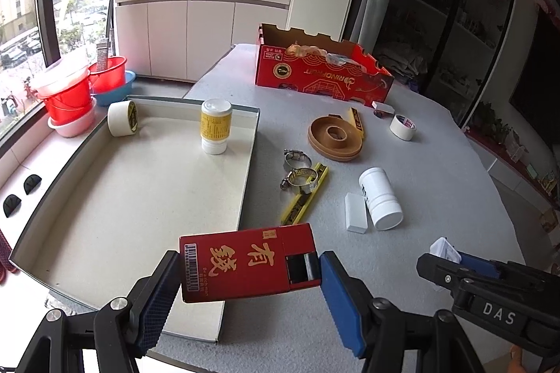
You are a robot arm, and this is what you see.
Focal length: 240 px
the white jar located at <215, 110> width estimate: 3.4 cm.
camera range to the red carton located at <366, 81>: 42.2 cm.
lens-to-white jar located at <215, 110> distance: 24.9 cm.
range to the white block located at <355, 202>: 26.7 cm.
